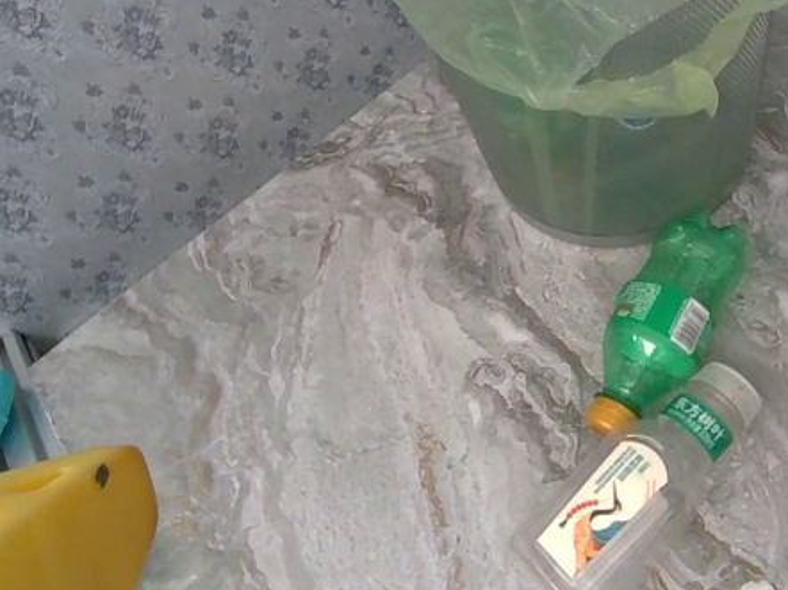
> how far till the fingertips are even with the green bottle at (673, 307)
In the pointing direction, the distance still to close between the jaws and the green bottle at (673, 307) is 29cm.
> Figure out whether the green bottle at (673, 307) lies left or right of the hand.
In this image, the green bottle at (673, 307) sits on the gripper's right.
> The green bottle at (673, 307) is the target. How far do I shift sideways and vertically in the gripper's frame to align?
The sideways and vertical offset from the gripper's axis to the green bottle at (673, 307) is 11cm to the right and 16cm down.
